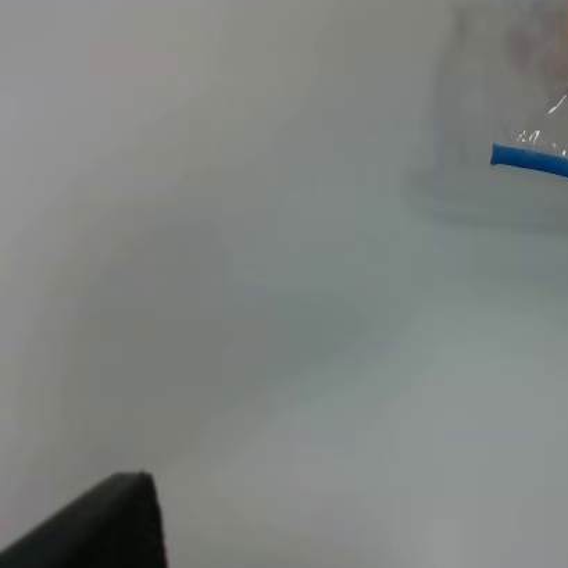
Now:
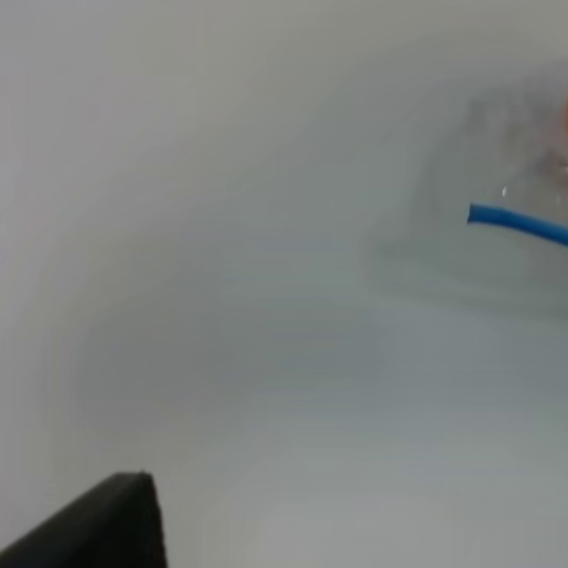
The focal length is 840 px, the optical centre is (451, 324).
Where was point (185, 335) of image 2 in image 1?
[167, 231]
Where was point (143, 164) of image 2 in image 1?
[123, 59]
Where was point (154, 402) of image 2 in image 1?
[136, 297]
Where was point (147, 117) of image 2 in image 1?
[127, 11]
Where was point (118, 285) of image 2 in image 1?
[97, 180]
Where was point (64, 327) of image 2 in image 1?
[40, 221]
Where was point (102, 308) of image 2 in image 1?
[80, 204]
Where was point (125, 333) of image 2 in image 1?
[105, 229]
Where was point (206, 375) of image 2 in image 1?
[190, 271]
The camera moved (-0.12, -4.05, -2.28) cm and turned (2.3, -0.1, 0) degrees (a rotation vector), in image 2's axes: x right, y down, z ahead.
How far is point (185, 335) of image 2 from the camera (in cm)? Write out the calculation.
In image 1: (167, 231)
Lens distortion: small
Corrected for the turn = (167, 231) rotated by (-2.3, 0.1, 0) degrees = (170, 265)
Shift in y = 265 - 335 = -70 px
Pixels from centre = 265 - 324 = -59 px
Depth = (focal length · move down - pixels from centre · move ahead) / shift = (840 · (-4.05) - (-59) · (-2.28)) / (-70) = (-3402 - 134.52) / (-70) = -3536.52 / (-70) = 50.5 cm
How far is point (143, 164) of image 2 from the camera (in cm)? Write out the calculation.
In image 1: (123, 59)
Lens distortion: small
Corrected for the turn = (123, 59) rotated by (-2.3, 0.1, 0) degrees = (129, 96)
Shift in y = 96 - 164 = -68 px
Pixels from centre = 96 - 324 = -228 px
Depth = (focal length · move down - pixels from centre · move ahead) / shift = (840 · (-4.05) - (-228) · (-2.28)) / (-68) = (-3402 - 519.84) / (-68) = -3921.84 / (-68) = 57.7 cm
